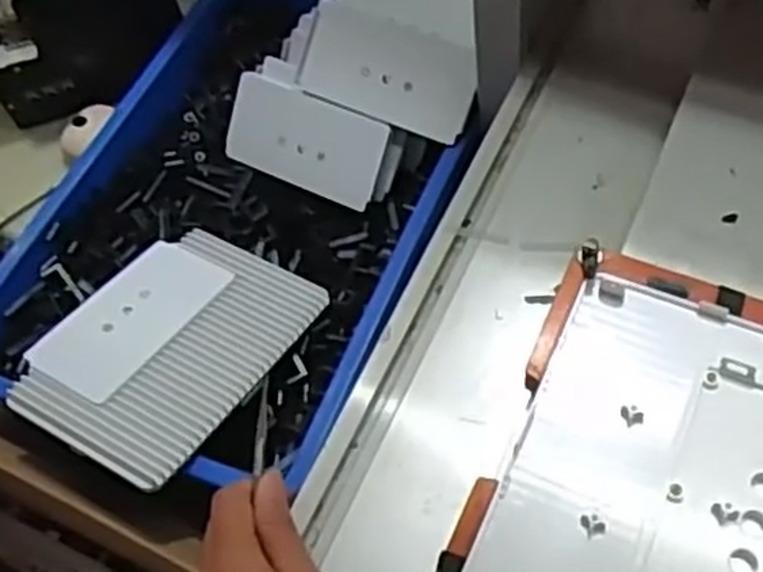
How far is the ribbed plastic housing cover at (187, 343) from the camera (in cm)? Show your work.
Edges: (253, 253), (68, 446)
True span ≈ 18.5 cm
Apparent span = √((253 - 68)² + (446 - 253)²) = 267 px
Focal length ≈ 910 px
Distance from the camera = focal length × true span / apparent span = 910 × 18.5 / 267 = 63.1 cm
